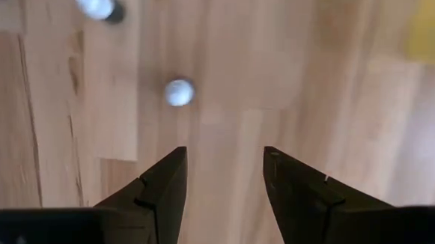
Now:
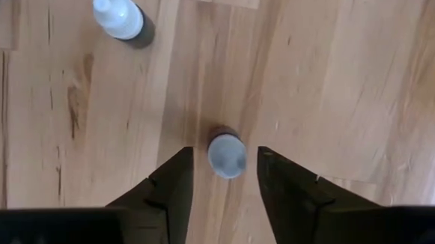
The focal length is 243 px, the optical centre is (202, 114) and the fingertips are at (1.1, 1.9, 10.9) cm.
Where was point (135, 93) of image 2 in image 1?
[116, 58]
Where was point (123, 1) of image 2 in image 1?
out of view
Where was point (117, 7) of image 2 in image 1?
out of view
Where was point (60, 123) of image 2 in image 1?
[65, 83]
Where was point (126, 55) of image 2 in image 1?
[105, 29]
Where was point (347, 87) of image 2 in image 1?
[269, 41]
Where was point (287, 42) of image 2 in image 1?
[222, 11]
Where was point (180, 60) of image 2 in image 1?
[145, 30]
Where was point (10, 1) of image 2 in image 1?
out of view
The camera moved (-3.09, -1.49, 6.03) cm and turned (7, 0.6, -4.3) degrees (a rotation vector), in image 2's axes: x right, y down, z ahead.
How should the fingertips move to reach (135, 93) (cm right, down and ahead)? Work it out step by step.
Same point in image 1: (116, 58)
Lens distortion: small
With the camera's turn undone = (116, 58) rotated by (-7, -0.6, 4.3) degrees = (118, 82)
Disparity in x = 118 - 135 = -17 px
Pixels from centre = 118 - 202 = -84 px
Depth = (focal length * move right - pixels from centre * move ahead) / disparity = (243 * (-3.09) - (-84) * 6.03) / (-17) = (-750.87 - (-506.52)) / (-17) = -244.35 / (-17) = 14.4 cm
Right of the camera = (x - centre x) * depth / focal length = (135 - 202) * 14.4 / 243 = -4.0 cm
Down from the camera = (y - centre y) * depth / focal length = (93 - 114) * 14.4 / 243 = -1.2 cm
Offset = (right, down, depth) - fingertips = (-4.0, -1.2, 14.4) - (1.1, 1.9, 10.9) = (-5.1, -3.1, 3.5) cm
Would closing now pinch that exact spot? no
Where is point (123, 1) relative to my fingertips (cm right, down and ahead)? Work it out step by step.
Same point in image 1: out of view, so can't triangulate
Depth by eye ≈ 10.1 cm
Right of the camera = (x - centre x) * depth / focal length = (123 - 202) * 10.1 / 243 = -3.3 cm
Down from the camera = (y - centre y) * depth / focal length = (1 - 114) * 10.1 / 243 = -4.7 cm
Offset = (right, down, depth) - fingertips = (-3.3, -4.7, 10.1) - (1.1, 1.9, 10.9) = (-4.4, -6.6, -0.8) cm
Would closing now pinch that exact spot? no
